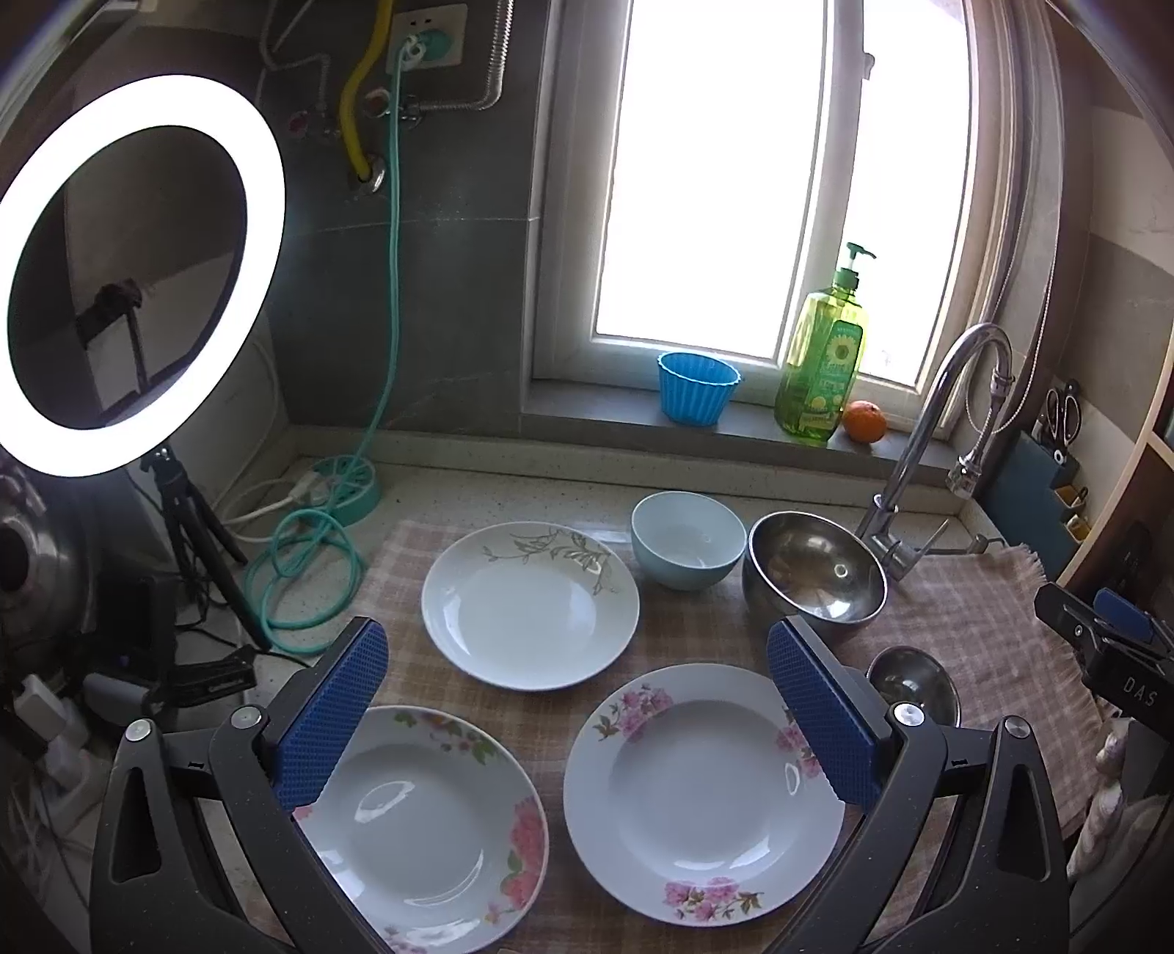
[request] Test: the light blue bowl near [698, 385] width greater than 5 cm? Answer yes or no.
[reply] Yes
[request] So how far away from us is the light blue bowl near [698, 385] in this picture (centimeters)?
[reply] 52.9 cm
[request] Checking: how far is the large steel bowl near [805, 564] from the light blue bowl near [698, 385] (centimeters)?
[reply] 25.2 cm
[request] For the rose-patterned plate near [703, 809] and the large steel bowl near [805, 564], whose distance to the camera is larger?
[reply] The large steel bowl
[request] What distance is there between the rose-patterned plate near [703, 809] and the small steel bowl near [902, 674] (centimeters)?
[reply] 21.3 cm
